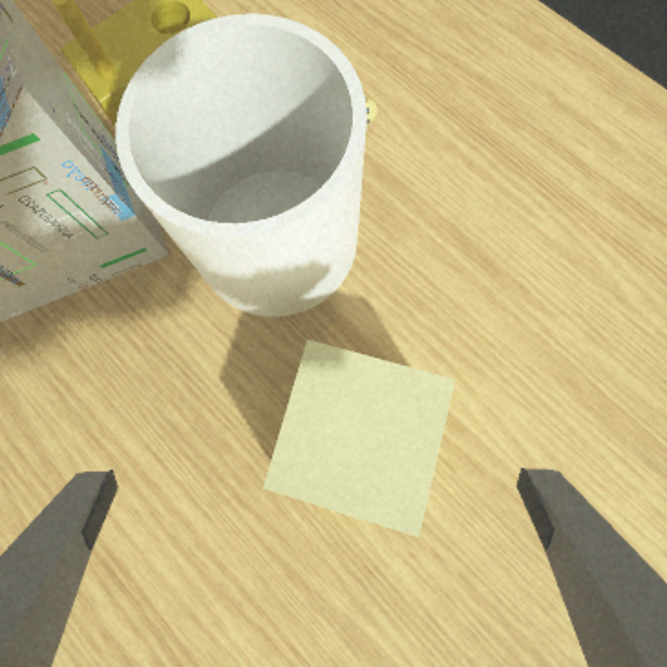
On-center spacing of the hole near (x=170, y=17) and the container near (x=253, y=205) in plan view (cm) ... 10.1 cm
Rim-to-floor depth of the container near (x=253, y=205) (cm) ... 9.4 cm
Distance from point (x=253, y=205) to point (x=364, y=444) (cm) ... 14.2 cm
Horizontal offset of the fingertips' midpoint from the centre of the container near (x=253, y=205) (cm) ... 11.5 cm
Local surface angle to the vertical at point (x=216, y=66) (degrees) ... 0°
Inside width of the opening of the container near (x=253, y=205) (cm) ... 7.5 cm
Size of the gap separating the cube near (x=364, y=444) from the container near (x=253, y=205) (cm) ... 2.7 cm
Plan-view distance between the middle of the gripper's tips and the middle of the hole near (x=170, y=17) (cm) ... 21.5 cm
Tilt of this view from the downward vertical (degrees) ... 13°
